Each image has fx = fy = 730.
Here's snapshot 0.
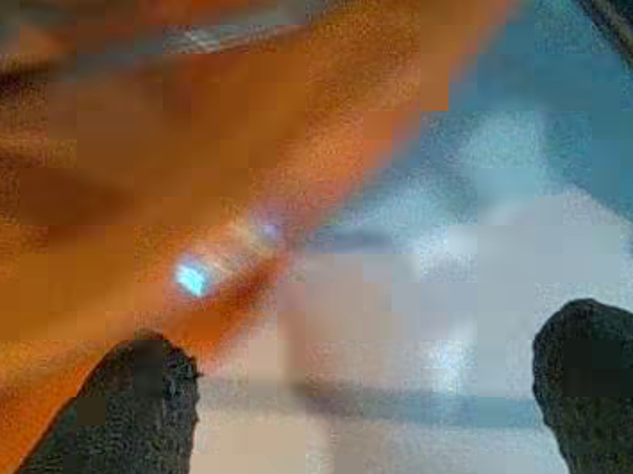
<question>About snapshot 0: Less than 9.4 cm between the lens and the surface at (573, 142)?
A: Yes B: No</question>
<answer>B: No</answer>
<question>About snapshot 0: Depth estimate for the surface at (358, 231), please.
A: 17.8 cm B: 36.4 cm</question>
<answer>A: 17.8 cm</answer>
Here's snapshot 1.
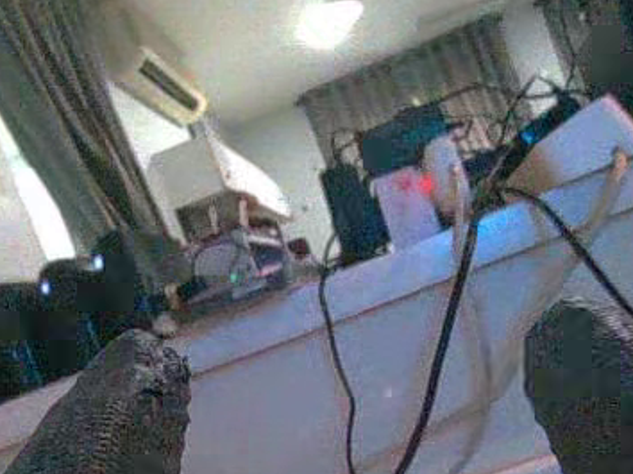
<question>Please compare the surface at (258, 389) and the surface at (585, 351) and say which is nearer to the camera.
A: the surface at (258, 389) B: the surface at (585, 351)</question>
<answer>B: the surface at (585, 351)</answer>
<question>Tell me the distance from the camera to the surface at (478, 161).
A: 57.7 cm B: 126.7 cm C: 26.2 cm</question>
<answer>A: 57.7 cm</answer>
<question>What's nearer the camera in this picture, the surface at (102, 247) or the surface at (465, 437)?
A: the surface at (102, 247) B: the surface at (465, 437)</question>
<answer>B: the surface at (465, 437)</answer>
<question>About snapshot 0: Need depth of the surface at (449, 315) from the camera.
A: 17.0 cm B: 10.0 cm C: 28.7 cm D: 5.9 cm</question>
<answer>A: 17.0 cm</answer>
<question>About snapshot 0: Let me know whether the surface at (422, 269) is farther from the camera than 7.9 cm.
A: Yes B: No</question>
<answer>A: Yes</answer>
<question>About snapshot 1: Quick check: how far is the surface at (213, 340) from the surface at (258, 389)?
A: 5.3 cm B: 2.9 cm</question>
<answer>A: 5.3 cm</answer>
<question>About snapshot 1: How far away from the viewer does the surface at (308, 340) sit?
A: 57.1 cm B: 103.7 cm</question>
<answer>A: 57.1 cm</answer>
